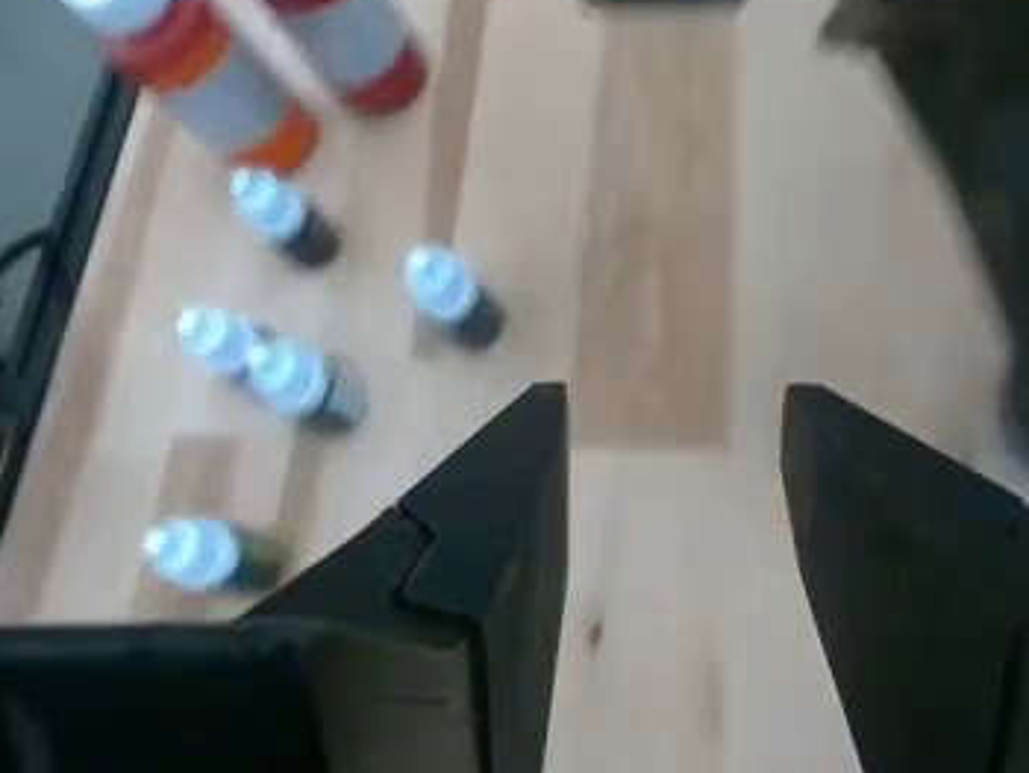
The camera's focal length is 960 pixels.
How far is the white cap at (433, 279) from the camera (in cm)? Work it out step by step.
Physical size ≈ 2.4 cm
Opposite edges: (409, 254), (467, 313)
Size in the image = sqrt((467 - 409)^2 + (313 - 254)^2) = 83 px
Distance = focal length * physical size / size in the image = 960 * 2.4 / 83 = 27.8 cm
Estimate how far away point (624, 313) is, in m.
0.288
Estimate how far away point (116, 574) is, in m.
0.290
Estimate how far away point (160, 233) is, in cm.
34.2
